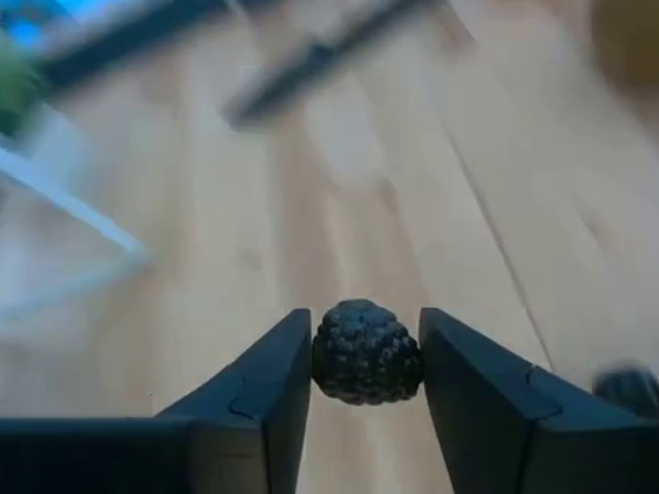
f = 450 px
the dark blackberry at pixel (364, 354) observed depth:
0.095 m
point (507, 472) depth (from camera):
0.064 m
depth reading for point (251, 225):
0.311 m
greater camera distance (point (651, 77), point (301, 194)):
point (301, 194)
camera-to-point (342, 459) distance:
0.213 m
